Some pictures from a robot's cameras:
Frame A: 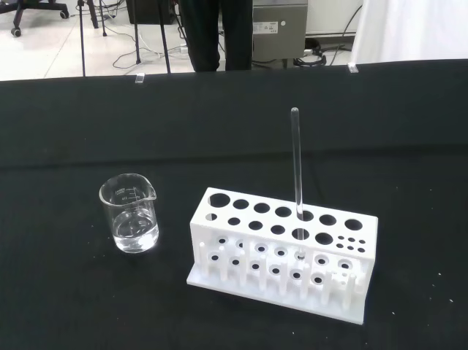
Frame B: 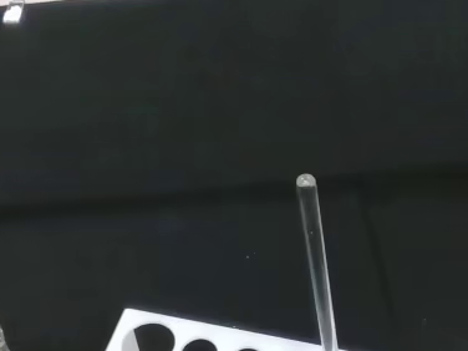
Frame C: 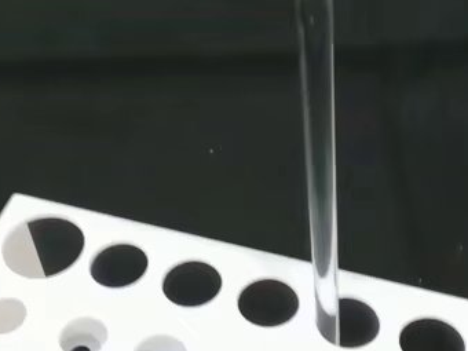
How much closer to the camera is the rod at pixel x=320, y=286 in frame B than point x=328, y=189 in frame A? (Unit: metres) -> 0.38 m
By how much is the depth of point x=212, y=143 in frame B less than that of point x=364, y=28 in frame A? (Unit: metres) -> 1.20 m
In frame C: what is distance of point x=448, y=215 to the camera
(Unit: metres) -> 0.43 m
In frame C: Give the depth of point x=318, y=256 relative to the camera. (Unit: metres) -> 0.26 m
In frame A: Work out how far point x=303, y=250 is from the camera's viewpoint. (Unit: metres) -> 0.54 m
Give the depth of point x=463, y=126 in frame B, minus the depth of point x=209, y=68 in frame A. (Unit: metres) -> -1.42 m
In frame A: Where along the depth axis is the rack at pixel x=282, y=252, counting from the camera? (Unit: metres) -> 0.55 m
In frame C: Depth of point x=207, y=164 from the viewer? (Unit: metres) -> 0.45 m
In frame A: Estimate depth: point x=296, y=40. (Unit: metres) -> 2.41 m
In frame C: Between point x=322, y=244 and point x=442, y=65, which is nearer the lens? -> Point x=322, y=244
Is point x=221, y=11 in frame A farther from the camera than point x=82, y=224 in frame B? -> Yes
